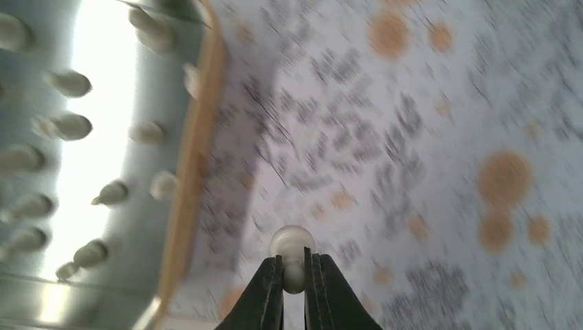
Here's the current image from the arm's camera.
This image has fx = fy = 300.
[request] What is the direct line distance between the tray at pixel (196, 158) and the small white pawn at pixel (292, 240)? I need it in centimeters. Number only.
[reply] 11.0
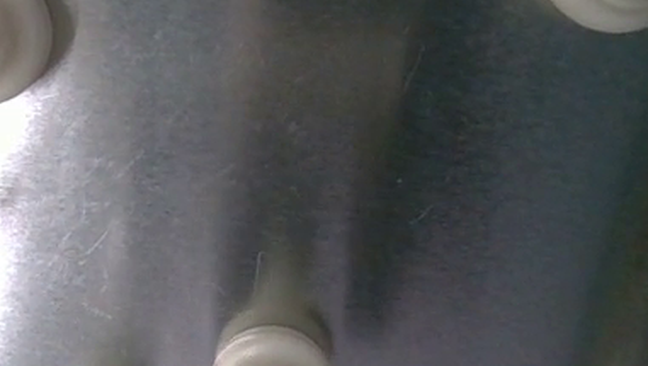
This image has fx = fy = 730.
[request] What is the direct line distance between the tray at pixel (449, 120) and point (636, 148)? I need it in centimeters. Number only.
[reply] 2.6
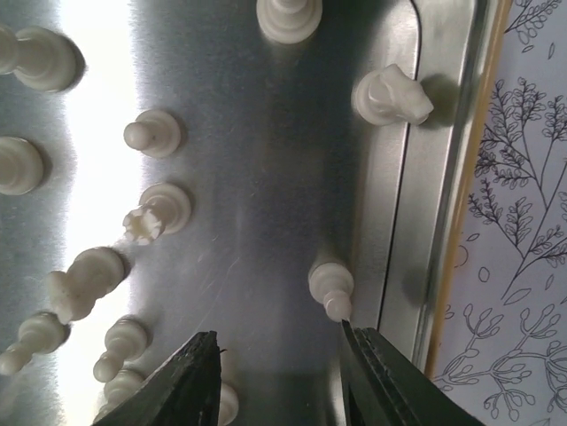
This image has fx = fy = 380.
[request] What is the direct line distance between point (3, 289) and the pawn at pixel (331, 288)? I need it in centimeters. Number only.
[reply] 12.2
